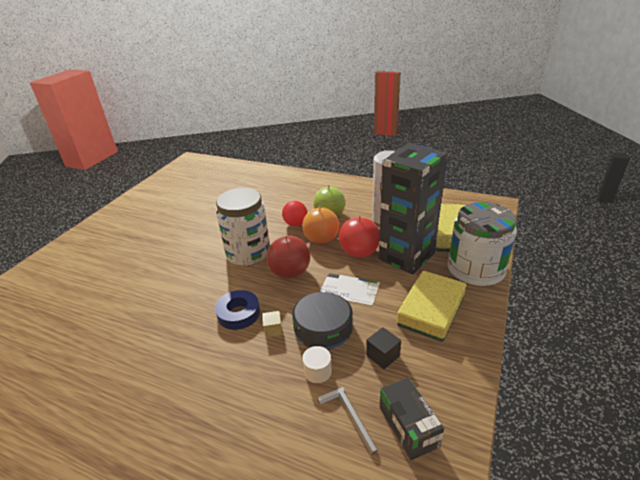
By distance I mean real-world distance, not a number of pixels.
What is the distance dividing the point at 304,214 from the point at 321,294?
0.230 metres

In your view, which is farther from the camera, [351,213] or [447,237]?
[351,213]

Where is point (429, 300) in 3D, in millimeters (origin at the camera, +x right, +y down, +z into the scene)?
(155, 86, 622)

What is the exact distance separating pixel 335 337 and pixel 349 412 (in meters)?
0.102

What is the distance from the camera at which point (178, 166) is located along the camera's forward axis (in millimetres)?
1097

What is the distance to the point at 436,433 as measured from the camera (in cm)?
45.4

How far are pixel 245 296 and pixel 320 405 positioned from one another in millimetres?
210

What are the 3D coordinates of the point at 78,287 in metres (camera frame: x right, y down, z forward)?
(-0.410, 0.080, 0.726)

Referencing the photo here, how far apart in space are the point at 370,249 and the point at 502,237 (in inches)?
7.98

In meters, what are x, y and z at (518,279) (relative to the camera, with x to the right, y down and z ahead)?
(0.929, 0.184, 2.055)

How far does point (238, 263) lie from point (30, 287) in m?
0.359

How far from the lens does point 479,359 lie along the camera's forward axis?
56.9 cm

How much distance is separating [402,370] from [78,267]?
23.39 inches

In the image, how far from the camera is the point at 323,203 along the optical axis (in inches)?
32.44

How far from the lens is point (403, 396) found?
0.485 metres

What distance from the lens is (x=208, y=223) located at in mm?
869

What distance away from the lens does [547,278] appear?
2.051m

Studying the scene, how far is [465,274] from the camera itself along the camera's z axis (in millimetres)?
674

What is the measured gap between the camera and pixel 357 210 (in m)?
0.881
